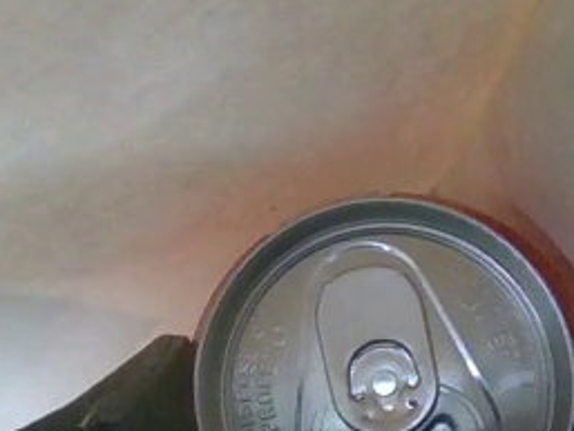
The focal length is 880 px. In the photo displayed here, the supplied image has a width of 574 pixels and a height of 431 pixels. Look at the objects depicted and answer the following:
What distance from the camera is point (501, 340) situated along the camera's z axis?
0.392ft

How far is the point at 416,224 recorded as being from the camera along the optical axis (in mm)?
124

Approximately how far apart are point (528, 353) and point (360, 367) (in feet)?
0.077

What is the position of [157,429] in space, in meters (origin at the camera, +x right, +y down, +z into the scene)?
(-0.017, 0.029, 0.121)

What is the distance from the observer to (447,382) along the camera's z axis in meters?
0.120

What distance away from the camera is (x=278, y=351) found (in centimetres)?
12.5

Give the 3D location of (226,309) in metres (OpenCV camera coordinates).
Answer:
(-0.008, 0.013, 0.127)

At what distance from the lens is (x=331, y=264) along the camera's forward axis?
0.410 feet

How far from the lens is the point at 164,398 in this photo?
126 millimetres

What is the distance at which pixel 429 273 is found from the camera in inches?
4.81

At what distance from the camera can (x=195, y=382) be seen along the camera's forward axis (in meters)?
0.127

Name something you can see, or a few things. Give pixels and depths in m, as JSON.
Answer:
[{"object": "red beverage can", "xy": [387, 394], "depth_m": 0.120}]
